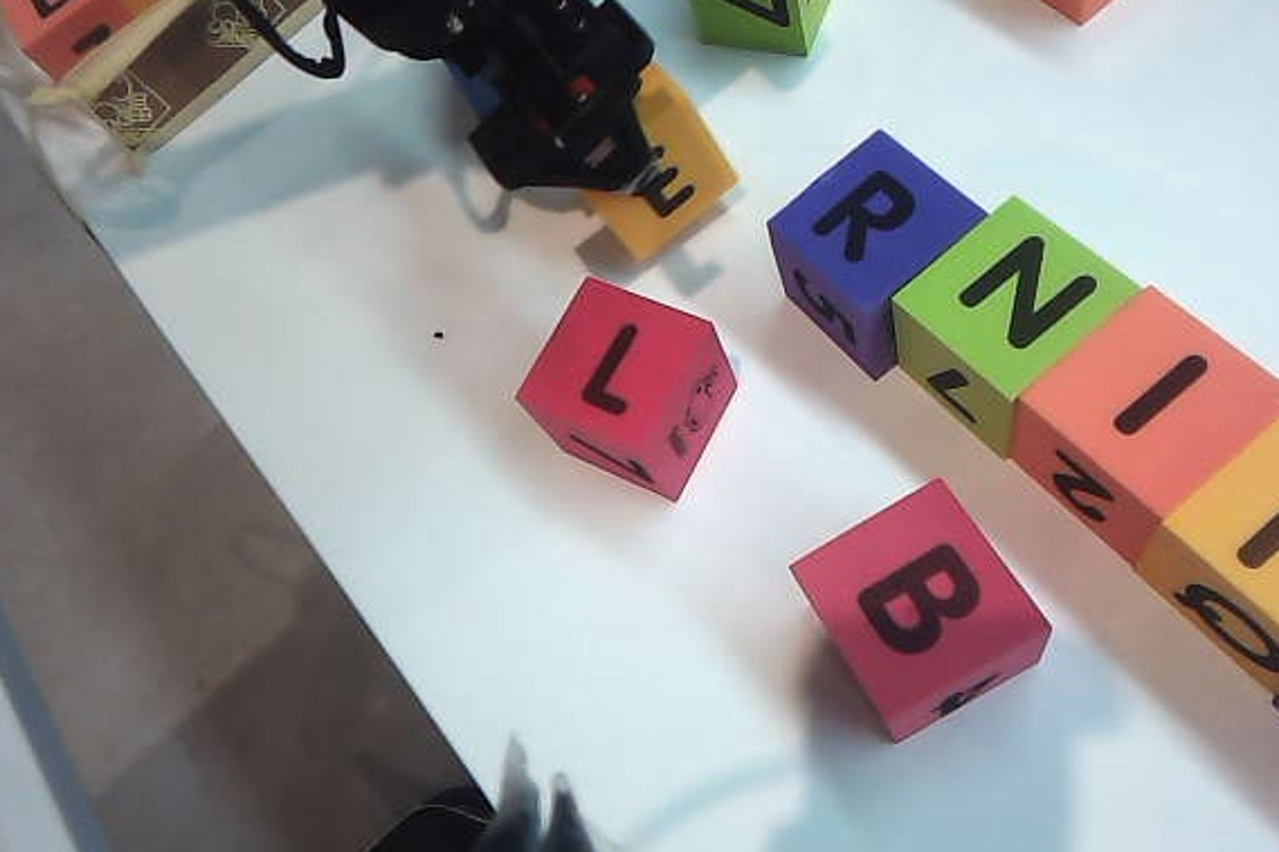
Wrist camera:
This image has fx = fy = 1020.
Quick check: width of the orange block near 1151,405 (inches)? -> 2.5 inches wide.
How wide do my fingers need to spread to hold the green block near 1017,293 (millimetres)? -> It's about 65 millimetres across.
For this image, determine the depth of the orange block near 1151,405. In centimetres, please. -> 28.4 centimetres, roughly.
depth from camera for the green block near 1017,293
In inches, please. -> Approximately 12.1 inches.
